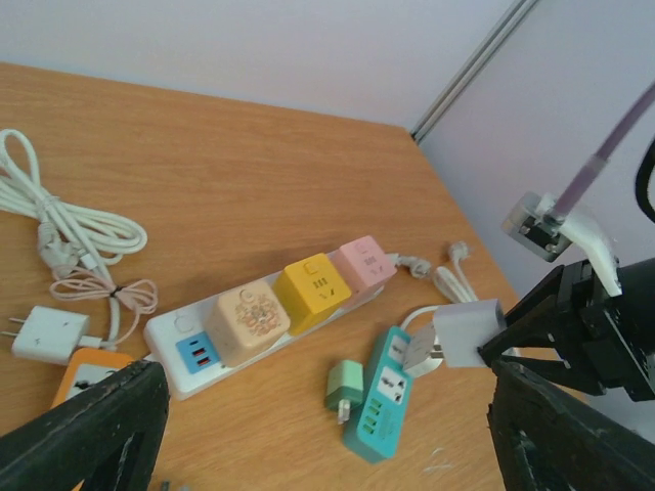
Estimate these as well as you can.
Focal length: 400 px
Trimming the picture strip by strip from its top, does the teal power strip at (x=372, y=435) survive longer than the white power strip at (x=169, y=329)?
Yes
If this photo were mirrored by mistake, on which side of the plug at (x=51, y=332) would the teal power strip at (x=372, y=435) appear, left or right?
Left
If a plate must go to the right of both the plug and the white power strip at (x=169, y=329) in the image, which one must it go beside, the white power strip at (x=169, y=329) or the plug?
The white power strip
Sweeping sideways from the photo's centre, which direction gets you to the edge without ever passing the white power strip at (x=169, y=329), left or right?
Right
